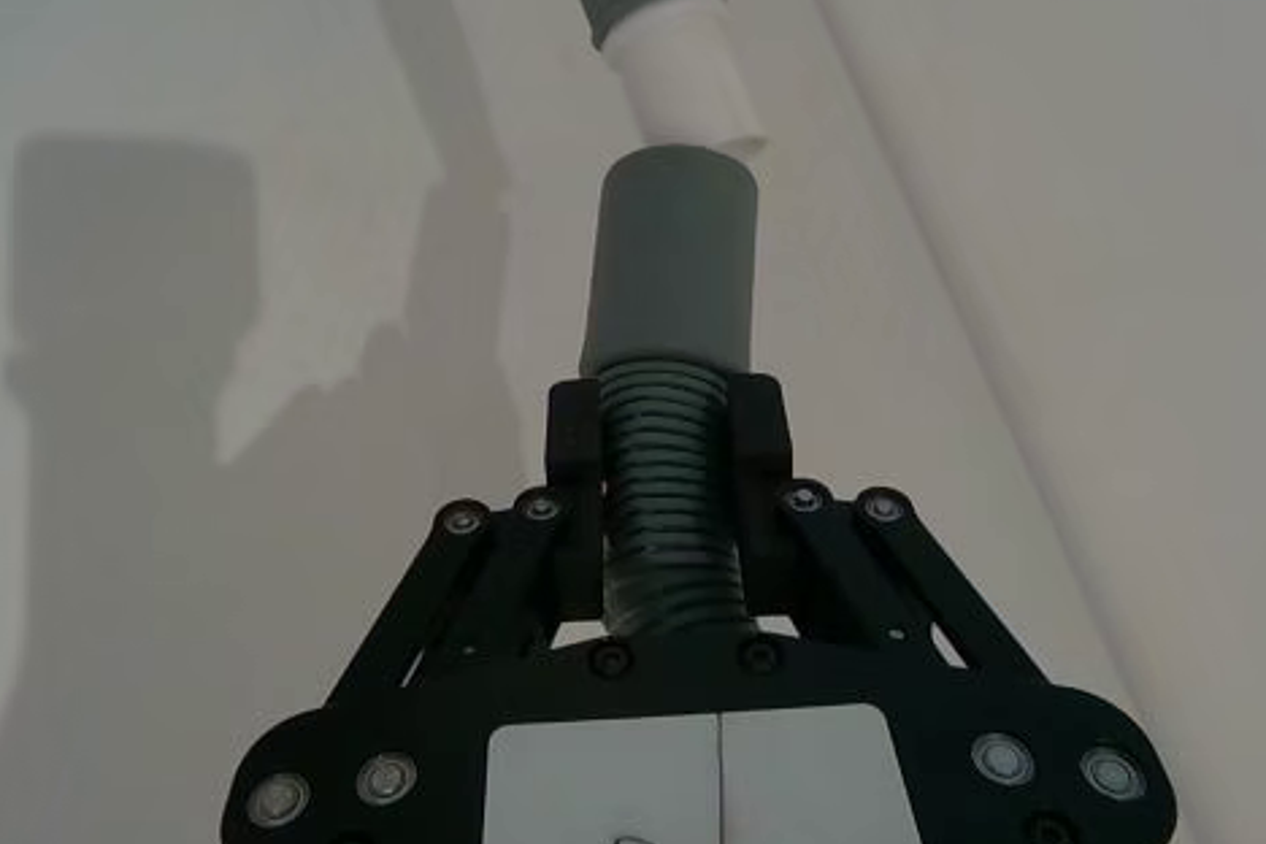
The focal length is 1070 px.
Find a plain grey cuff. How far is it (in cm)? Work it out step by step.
Location: (674, 258)
Edges: (666, 354), (676, 146)
Apparent span = √((676 − 666)² + (354 − 146)²) = 208 px
Actual span ≈ 3.6 cm
Depth = focal length × actual span ÷ apparent span = 1070 × 3.6 ÷ 208 = 18.5 cm
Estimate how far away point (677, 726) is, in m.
0.11
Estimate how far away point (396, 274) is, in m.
0.28
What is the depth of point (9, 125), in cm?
23.4
